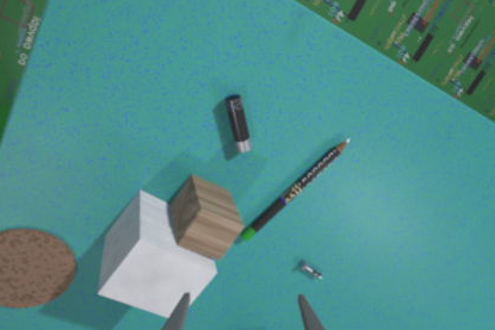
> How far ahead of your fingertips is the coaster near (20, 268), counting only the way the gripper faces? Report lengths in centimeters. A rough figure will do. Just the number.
12
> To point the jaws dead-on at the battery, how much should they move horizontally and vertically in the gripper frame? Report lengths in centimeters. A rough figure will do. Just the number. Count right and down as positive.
[-1, -7]
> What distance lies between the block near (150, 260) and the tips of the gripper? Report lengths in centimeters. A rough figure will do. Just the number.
11
